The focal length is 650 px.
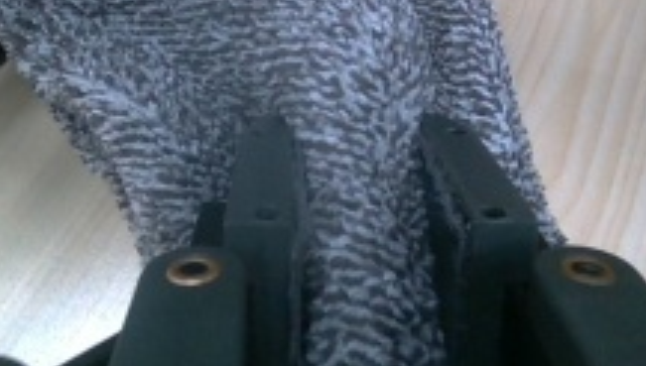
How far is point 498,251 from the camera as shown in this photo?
2.86 inches

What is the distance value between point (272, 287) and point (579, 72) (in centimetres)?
13.9

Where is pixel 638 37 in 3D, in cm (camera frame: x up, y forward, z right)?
(4.3, 18.9, 9.2)

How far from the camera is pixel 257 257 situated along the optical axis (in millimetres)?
70

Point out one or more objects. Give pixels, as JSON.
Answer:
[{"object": "bunched grey cloth", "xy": [257, 25]}]

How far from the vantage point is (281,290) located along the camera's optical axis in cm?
7.1

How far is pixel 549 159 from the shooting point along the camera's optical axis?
0.542ft

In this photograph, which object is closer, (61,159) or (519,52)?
(61,159)

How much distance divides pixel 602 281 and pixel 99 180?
0.358 feet

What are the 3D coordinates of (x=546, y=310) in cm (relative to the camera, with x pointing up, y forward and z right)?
(-1.3, 6.7, 2.2)

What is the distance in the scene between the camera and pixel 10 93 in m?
0.149

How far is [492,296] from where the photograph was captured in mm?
75

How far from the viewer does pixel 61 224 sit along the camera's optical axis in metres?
0.138

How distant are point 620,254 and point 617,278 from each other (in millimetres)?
95

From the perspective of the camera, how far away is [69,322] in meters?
0.130
